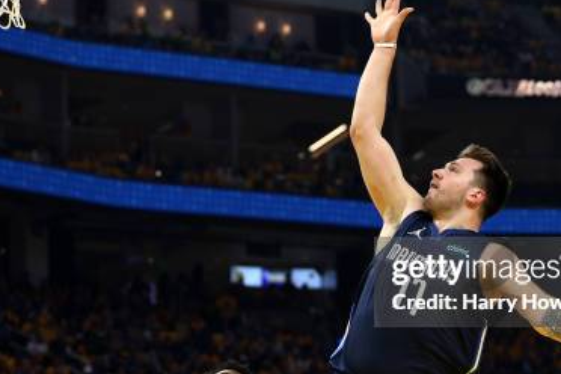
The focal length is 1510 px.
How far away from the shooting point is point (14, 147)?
31.2 meters

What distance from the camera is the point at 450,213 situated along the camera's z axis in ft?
18.5

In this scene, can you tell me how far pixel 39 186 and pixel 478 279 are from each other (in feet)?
85.8

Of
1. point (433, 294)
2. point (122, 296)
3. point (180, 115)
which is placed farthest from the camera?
point (180, 115)

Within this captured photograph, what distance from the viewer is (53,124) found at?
110 feet

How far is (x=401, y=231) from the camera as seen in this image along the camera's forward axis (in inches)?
222

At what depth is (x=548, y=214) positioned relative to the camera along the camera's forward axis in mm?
34868

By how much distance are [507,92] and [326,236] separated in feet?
19.4

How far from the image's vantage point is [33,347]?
2628 cm

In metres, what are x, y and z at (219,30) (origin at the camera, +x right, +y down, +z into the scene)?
(-1.59, -4.06, 39.40)

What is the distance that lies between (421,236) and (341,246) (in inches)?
1296

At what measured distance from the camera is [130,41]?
34.0m

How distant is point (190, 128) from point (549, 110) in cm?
887

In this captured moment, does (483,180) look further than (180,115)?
No

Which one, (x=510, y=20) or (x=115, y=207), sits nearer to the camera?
(x=115, y=207)

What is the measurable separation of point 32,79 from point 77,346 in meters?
9.29

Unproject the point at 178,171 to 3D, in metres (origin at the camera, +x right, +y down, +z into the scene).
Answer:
(-2.26, -0.35, 33.64)

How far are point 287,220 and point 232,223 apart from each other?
1850 millimetres

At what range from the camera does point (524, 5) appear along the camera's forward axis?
133 feet

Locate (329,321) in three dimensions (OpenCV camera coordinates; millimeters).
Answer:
(1156, 3183, 35728)

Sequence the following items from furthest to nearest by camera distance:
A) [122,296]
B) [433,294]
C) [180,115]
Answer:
[180,115] > [122,296] > [433,294]

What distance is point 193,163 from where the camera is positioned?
114 feet

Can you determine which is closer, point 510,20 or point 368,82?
point 368,82
